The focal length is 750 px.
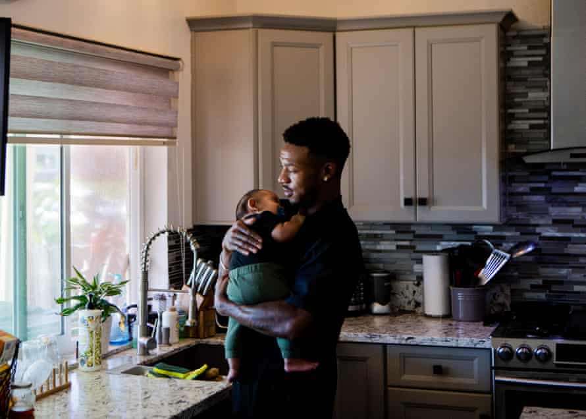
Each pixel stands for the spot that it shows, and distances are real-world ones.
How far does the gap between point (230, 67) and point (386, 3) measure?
0.92m

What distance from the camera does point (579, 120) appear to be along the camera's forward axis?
3244 millimetres

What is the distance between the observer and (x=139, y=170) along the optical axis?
342 cm

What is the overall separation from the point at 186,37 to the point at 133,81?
55cm

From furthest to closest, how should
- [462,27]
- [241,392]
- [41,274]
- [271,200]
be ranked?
[462,27], [41,274], [271,200], [241,392]

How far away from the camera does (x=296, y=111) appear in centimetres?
356

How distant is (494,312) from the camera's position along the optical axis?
3.70m

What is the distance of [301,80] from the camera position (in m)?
3.56

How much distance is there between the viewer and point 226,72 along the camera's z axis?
141 inches

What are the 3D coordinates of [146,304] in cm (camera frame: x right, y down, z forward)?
(-59, 38, 304)

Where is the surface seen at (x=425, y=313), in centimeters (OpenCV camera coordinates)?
(64, 51, 367)

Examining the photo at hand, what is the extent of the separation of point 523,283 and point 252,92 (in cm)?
161

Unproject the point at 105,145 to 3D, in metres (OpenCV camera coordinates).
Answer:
(-0.80, -0.27, 3.22)

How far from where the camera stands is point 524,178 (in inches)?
145

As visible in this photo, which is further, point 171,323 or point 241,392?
point 171,323

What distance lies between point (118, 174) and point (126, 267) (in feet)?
1.36

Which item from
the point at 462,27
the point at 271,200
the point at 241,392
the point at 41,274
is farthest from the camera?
the point at 462,27

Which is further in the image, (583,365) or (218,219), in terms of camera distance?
(218,219)

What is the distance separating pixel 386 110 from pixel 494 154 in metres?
0.53

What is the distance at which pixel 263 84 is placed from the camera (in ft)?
11.6

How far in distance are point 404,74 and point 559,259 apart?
1172mm

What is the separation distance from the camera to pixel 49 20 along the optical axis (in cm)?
273

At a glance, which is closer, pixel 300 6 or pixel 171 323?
pixel 171 323
